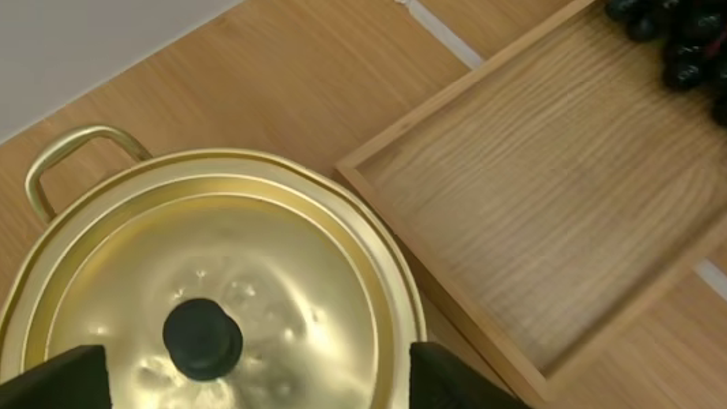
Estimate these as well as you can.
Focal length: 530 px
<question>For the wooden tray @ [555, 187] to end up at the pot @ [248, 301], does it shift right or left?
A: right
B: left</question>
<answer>B</answer>
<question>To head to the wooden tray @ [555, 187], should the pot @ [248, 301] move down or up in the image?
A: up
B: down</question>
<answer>A</answer>
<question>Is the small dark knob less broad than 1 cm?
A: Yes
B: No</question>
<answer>B</answer>
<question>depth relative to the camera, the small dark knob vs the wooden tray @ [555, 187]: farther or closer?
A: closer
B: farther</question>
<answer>A</answer>
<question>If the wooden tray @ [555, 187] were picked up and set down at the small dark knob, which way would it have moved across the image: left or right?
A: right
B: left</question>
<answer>B</answer>
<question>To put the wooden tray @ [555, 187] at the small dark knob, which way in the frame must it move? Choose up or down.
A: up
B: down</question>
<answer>B</answer>
